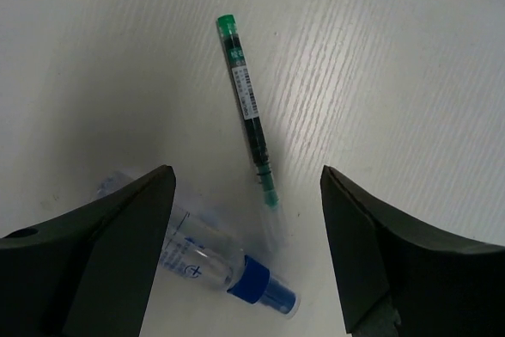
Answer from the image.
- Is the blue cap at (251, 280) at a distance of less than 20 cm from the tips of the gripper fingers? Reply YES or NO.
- YES
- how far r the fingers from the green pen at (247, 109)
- The gap is 0.054 m.
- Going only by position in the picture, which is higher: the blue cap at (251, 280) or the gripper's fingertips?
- The gripper's fingertips are higher in the picture.
